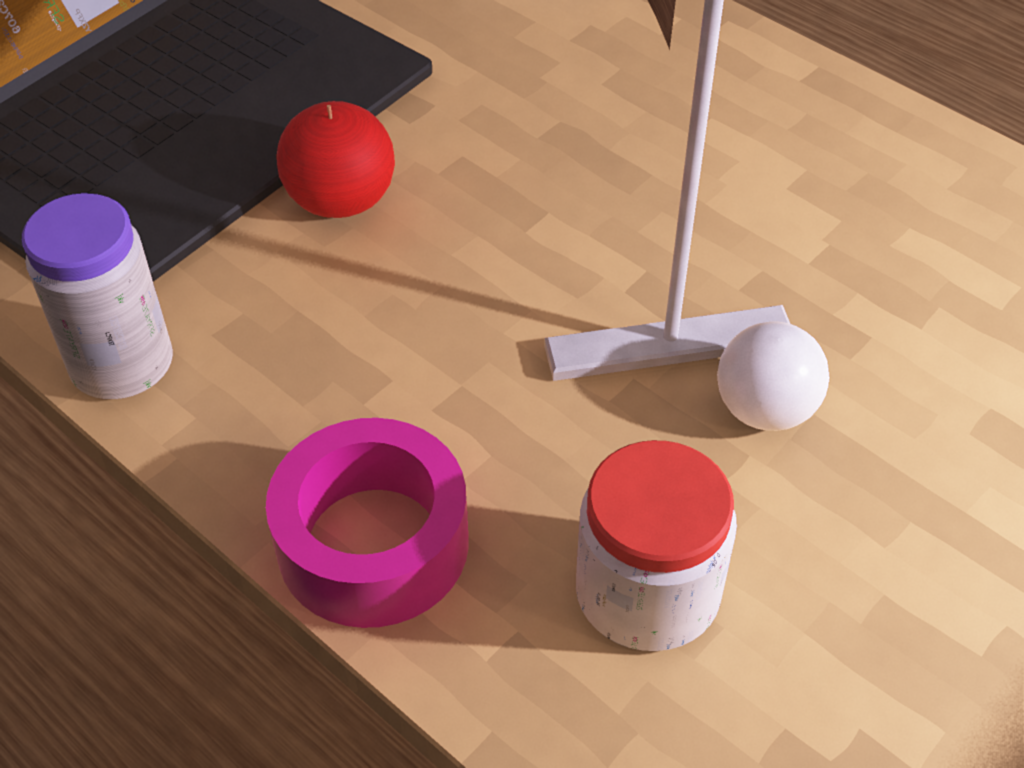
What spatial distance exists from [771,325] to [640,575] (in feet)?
0.671

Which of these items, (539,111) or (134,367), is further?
(539,111)

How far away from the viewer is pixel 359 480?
82.3 cm

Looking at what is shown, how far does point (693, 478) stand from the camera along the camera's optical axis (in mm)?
721

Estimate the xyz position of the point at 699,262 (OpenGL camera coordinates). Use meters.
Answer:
(0.129, 0.084, -0.952)

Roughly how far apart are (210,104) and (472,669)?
508mm

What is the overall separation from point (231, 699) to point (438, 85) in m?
0.867

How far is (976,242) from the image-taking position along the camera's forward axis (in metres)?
0.964

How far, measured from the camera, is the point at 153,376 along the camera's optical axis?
0.873 m

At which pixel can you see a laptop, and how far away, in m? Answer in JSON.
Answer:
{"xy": [173, 105], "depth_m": 1.042}

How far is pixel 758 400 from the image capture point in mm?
818

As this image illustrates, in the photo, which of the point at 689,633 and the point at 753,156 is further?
the point at 753,156

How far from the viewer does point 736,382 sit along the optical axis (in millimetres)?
824

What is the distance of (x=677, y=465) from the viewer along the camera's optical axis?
0.727 metres

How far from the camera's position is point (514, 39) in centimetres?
111.1

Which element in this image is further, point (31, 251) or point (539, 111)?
point (539, 111)

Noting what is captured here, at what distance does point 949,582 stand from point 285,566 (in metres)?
0.376

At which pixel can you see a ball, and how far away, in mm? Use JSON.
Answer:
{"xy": [773, 376], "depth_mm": 812}

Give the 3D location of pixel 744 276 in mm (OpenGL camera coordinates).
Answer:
(159, 73, -944)
